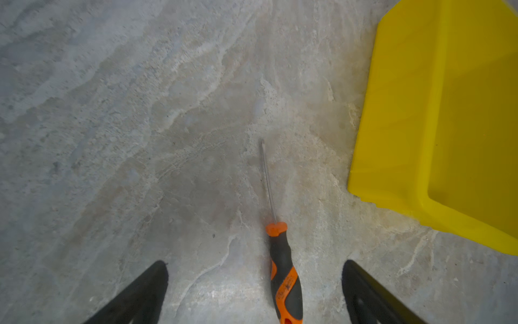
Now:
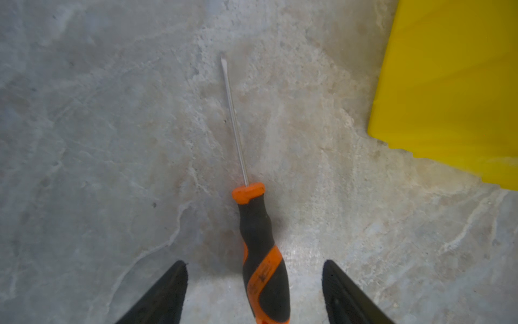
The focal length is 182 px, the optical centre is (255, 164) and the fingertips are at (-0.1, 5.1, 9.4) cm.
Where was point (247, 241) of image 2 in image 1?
[276, 261]
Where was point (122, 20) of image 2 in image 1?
[205, 118]
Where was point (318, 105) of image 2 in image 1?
[317, 171]
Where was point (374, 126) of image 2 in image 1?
[351, 186]
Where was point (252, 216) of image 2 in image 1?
[279, 244]
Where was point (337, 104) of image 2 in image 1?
[328, 170]
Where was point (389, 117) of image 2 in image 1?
[360, 183]
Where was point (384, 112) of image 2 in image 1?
[357, 179]
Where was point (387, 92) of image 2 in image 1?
[358, 167]
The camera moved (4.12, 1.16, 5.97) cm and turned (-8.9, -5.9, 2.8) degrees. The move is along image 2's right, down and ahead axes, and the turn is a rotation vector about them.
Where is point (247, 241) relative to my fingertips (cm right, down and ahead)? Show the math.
Same point in image 1: (276, 261)
Lens distortion: small
Corrected for the turn = (276, 261) rotated by (8.9, 5.9, -2.8) degrees = (297, 227)
Parallax in x = 297 − 247 = 50 px
Pixels from centre = 297 − 255 = 42 px
Depth = (focal length × move right − pixels from centre × move ahead) / parallax = (182 × 4.12 − 42 × 5.97) / 50 = (749.84 − 250.74) / 50 = 499.1 / 50 = 10.0 cm
Right of the camera ≈ -0.4 cm
Down from the camera ≈ 3.9 cm
Offset = (right, down, depth) − fingertips = (-0.4, 3.9, 10.0) − (-0.1, 5.1, 9.4) = (-0.3, -1.2, 0.6) cm
Between the fingers? maybe
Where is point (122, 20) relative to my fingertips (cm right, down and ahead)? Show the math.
Same point in image 1: (205, 118)
Lens distortion: small
Corrected for the turn = (205, 118) rotated by (8.9, 5.9, -2.8) degrees = (220, 90)
Parallax in x = 220 − 122 = 98 px
Pixels from centre = 220 − 255 = -35 px
Depth = (focal length × move right − pixels from centre × move ahead) / parallax = (182 × 4.12 − (-35) × 5.97) / 98 = (749.84 − (-208.95)) / 98 = 958.79 / 98 = 9.8 cm
Right of the camera ≈ -7.2 cm
Down from the camera ≈ -7.3 cm
Offset = (right, down, depth) − fingertips = (-7.2, -7.3, 9.8) − (-0.1, 5.1, 9.4) = (-7.1, -12.4, 0.4) cm
Between the fingers? no
